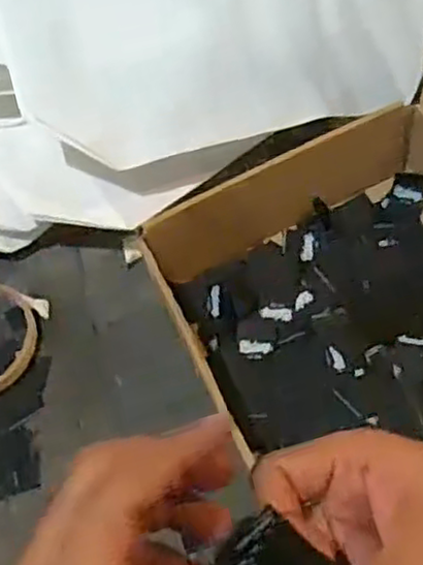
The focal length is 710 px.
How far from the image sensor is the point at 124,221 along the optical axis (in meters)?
0.500

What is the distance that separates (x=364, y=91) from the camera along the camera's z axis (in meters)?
0.510

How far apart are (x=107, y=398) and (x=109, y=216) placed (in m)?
0.122

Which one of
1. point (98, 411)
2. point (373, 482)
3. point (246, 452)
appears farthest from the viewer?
point (98, 411)

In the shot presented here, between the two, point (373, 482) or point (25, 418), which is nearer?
point (373, 482)

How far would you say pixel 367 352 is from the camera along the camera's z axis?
44.4 cm

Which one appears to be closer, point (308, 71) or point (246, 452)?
point (246, 452)

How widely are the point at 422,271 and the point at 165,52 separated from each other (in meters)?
0.240

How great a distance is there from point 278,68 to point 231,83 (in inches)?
1.48

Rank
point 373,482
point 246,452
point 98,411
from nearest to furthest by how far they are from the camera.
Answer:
1. point 373,482
2. point 246,452
3. point 98,411

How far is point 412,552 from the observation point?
0.257m

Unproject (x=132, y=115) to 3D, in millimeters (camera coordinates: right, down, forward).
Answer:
(-54, -114, 482)

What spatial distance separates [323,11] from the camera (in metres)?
0.534

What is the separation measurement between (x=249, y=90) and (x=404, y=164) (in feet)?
0.420

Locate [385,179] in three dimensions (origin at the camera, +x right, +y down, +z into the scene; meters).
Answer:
(0.127, -0.075, 0.506)

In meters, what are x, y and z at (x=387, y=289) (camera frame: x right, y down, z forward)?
(0.118, 0.005, 0.472)

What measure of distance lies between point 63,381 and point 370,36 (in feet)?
1.121

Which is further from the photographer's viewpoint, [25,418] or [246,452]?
[25,418]

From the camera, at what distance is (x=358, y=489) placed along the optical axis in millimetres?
283

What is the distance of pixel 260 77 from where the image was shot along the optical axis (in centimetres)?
50.4

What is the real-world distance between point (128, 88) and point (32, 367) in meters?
0.198

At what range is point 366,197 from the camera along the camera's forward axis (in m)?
0.513

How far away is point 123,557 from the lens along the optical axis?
0.772 feet
